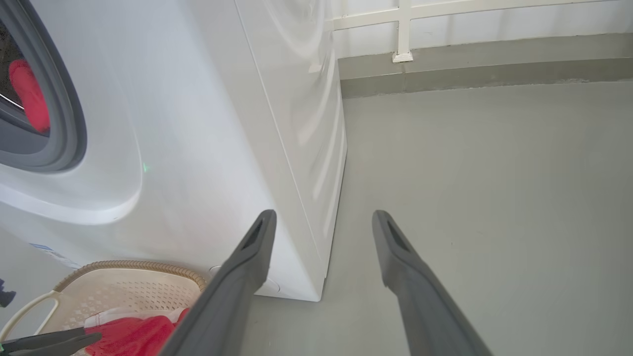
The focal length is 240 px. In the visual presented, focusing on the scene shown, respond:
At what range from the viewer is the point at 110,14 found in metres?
0.120

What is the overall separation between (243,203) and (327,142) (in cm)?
23.5

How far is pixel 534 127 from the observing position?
23.44 inches

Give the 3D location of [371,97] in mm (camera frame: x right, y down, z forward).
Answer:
(201, -374, 882)

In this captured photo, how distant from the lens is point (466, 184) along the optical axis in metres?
0.512

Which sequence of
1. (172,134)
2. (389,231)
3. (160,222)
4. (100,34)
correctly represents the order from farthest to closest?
(160,222), (172,134), (100,34), (389,231)

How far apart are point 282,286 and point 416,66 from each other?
0.859 meters

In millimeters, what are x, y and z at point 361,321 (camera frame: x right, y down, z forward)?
(69, 187, 366)

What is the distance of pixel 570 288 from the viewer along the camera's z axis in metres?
0.334

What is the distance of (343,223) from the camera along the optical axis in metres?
0.500

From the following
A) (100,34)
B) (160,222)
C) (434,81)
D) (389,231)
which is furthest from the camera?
(434,81)

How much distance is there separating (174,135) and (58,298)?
386mm

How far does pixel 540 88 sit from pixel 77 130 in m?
1.073

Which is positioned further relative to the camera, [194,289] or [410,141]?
[410,141]

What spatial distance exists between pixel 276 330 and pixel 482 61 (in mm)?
976

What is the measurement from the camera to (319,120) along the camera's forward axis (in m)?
0.366

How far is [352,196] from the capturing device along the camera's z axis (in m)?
0.551

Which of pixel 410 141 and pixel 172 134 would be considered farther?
pixel 410 141

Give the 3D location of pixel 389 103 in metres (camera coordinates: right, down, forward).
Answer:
(0.252, -0.327, 0.820)

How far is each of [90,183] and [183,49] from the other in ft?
0.816

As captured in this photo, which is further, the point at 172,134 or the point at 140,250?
the point at 140,250

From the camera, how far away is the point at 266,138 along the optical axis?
0.194 metres

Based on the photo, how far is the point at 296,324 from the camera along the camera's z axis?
38.1 cm
